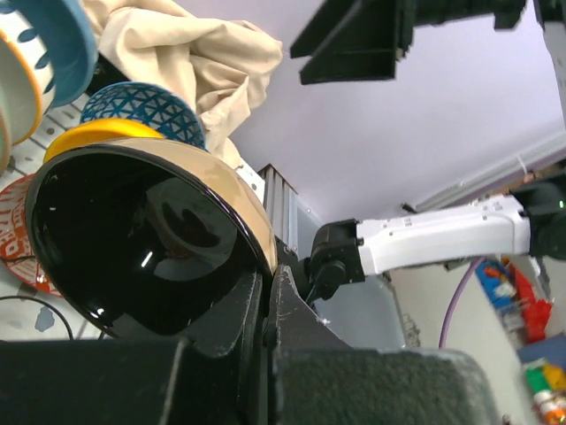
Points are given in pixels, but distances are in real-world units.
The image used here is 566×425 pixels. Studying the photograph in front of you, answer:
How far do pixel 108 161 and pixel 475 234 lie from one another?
15.56 inches

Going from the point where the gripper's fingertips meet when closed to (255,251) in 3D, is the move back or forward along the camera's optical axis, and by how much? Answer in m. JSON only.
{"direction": "back", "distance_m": 0.025}

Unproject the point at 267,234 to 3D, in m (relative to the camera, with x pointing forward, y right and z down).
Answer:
(0.134, -0.008, 0.007)

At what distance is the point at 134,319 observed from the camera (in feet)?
0.534

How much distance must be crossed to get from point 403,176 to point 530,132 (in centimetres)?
24.8

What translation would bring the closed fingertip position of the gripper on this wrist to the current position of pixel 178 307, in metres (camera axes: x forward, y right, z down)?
(0.024, -0.047, 0.022)

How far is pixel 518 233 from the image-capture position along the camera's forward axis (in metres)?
0.386

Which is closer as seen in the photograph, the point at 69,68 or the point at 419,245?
the point at 69,68

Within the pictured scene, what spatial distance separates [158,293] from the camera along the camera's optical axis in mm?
174

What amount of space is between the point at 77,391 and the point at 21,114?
0.866 ft

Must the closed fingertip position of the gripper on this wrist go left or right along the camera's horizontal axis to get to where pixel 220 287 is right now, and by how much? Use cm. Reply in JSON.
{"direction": "left", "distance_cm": 2.7}

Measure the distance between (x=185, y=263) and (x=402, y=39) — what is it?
0.254m

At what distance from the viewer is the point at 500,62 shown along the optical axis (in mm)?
581

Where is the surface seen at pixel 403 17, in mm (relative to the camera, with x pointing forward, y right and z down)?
(275, 93, -159)

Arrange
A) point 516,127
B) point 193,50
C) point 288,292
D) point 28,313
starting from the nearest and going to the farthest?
point 288,292
point 28,313
point 193,50
point 516,127

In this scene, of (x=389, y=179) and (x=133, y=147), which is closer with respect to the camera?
(x=133, y=147)

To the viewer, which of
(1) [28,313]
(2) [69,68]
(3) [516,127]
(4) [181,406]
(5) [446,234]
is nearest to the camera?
(4) [181,406]

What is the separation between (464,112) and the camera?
639 millimetres

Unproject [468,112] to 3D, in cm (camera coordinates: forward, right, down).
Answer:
(63.8, 33.5, -19.1)

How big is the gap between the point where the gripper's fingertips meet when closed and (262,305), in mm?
50

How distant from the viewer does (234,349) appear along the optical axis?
6.7cm

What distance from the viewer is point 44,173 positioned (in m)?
0.125

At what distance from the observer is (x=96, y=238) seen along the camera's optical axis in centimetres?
16.1

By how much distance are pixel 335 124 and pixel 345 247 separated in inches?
12.40

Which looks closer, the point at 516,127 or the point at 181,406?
the point at 181,406

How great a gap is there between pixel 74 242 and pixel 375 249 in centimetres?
34.5

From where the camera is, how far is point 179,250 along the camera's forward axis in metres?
0.183
